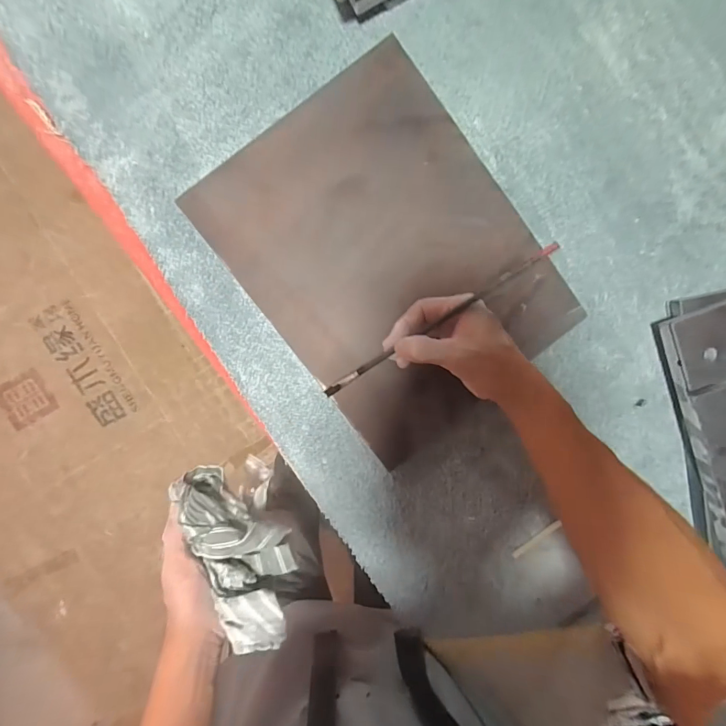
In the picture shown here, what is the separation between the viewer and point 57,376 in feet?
3.849

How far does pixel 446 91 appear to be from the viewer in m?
0.445

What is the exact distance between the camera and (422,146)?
425mm

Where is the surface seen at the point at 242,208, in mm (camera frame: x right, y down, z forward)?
(-127, -163, 420)

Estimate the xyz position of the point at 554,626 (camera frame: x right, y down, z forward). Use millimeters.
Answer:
(234, 321, 484)

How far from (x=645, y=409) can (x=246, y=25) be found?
2.063ft

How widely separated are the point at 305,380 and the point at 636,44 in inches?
21.27

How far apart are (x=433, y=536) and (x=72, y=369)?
1197 millimetres

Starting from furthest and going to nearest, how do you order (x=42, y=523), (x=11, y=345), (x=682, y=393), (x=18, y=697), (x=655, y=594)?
(x=18, y=697)
(x=42, y=523)
(x=11, y=345)
(x=682, y=393)
(x=655, y=594)

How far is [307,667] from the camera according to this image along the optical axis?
47.7cm

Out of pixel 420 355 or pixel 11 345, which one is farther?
pixel 11 345

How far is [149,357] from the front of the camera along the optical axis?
3.879 feet

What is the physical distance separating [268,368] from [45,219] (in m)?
1.150

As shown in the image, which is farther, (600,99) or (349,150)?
(600,99)

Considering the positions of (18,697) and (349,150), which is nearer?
(349,150)

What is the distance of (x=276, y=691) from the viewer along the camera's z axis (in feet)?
1.530

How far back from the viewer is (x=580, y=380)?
1.565 feet

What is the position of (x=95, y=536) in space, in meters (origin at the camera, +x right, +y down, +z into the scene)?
(-0.815, 0.527, 1.210)

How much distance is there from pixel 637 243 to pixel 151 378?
47.77 inches

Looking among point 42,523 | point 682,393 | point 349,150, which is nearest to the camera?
point 349,150

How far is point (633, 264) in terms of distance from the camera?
18.62 inches

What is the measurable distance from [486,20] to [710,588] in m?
0.569

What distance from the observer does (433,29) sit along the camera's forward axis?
1.437ft
